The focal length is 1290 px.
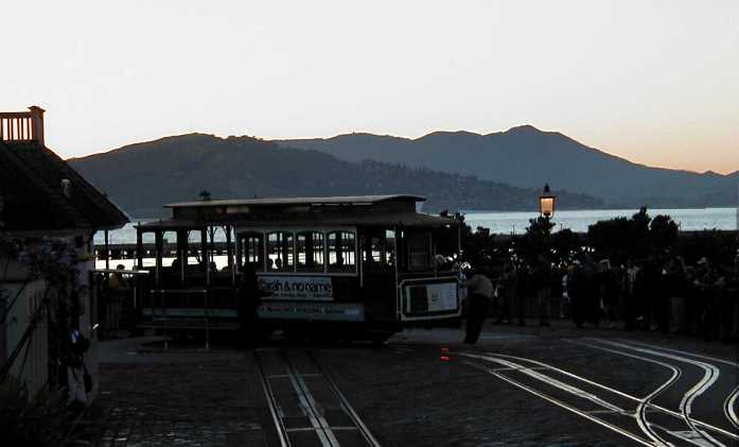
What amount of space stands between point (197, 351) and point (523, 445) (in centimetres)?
1327

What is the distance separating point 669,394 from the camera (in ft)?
56.5

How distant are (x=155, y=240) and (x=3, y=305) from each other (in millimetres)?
13082

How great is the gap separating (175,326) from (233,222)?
2712 millimetres

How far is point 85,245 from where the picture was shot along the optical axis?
18109mm

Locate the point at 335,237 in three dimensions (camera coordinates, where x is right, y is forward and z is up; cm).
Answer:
(-68, 2566, -27)

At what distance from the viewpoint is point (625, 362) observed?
21.3m

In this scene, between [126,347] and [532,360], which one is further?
[126,347]

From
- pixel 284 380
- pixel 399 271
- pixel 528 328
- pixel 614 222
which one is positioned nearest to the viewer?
pixel 284 380

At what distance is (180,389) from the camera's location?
19.9 metres

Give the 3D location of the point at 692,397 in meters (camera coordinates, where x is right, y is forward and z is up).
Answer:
(4.24, 16.88, -2.28)

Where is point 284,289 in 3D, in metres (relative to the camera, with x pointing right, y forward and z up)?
(-1.73, 26.33, -1.34)

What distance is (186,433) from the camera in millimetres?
15500

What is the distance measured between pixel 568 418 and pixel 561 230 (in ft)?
124

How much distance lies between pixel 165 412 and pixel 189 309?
33.1ft

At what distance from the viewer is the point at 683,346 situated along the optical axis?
949 inches

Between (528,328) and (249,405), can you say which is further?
(528,328)

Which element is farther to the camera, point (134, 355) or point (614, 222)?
point (614, 222)

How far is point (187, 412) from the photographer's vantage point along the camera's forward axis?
17.3 meters

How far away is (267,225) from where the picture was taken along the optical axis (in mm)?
26281

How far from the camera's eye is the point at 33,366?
15430 millimetres

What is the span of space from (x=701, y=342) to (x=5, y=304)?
14890mm

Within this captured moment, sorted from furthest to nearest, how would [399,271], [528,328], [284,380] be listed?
1. [528,328]
2. [399,271]
3. [284,380]
